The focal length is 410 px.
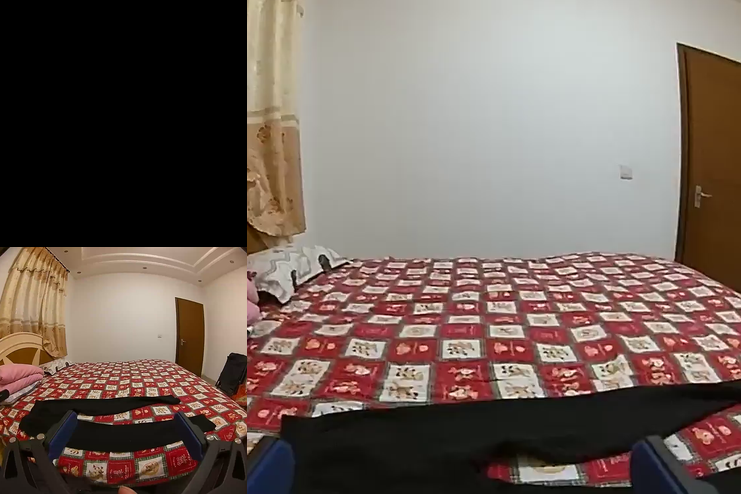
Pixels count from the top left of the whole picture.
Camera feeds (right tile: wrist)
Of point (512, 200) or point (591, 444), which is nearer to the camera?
point (591, 444)

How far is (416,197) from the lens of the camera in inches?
99.29

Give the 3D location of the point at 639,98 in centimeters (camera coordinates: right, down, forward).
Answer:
(102.1, -107.2, 258.6)

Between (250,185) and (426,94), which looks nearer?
(250,185)

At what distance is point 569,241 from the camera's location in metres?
2.676

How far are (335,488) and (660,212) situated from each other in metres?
2.783

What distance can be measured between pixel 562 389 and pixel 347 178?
219.6cm

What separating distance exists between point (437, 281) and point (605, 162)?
174.3cm

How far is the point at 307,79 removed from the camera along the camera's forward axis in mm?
2316

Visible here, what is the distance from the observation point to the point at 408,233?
2.548 metres

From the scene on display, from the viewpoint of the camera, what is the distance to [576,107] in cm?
255.6

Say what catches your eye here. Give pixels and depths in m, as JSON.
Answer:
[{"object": "red checked bear-print bedspread", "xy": [471, 329], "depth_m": 0.880}]

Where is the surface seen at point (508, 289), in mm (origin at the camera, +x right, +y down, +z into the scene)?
(43, 129, 1223)

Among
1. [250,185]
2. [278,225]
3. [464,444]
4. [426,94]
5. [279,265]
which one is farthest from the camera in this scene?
[426,94]

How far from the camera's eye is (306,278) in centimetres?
126.1

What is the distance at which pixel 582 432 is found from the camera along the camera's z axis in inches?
19.75

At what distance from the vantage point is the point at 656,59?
2.548 meters

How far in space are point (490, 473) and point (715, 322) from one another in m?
0.838
